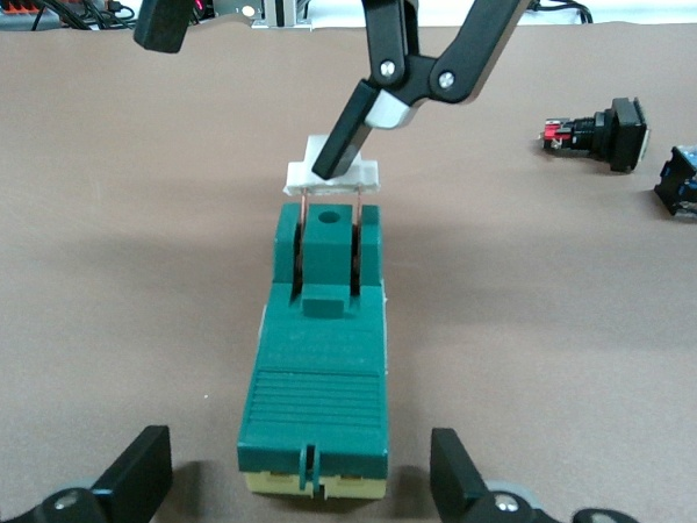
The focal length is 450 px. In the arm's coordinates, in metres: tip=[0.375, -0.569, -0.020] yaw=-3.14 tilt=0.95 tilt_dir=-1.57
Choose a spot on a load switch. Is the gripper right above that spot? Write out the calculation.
Load switch: pixel (318, 362)
Going straight down, the gripper lands at: (300, 454)
Offset right in the picture ≈ 0.008 m
Offset up in the picture ≈ 0.010 m
Picture right, in the arm's axes = (cos(yaw), sin(yaw)) = (cos(-3.14), sin(-3.14)) = (-1.000, -0.002)
Picture up, in the arm's axes = (-sin(yaw), cos(yaw)) = (0.002, -1.000)
Move = offset right * picture right + offset up * picture up = 0.008 * (-1.000, -0.002) + 0.010 * (0.002, -1.000) = (-0.008, -0.010) m
Goal = tip + move = (0.375, -0.569) + (-0.008, -0.010) = (0.367, -0.579) m
Length of the move = sqrt((-0.008)^2 + (-0.010)^2) = 0.013 m
Lined up (within 0.02 m)? 0.013 < 0.02, so yes
